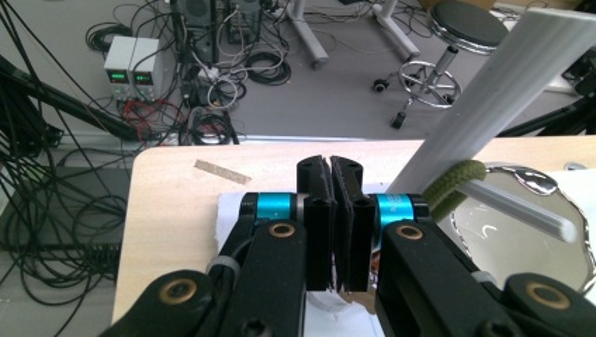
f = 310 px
[INFO] distance from the surface at (380, 42) to the surface at (595, 142): 146.6 centimeters
[INFO] 3D distance between the surface at (408, 173) and the surface at (115, 93): 127.8 centimeters
[INFO] depth of the surface at (544, 93): 182.9 centimeters
[INFO] the surface at (544, 93) distance from the surface at (172, 132): 210.4 centimeters
[INFO] the surface at (380, 42) observed depth: 181.8 centimeters
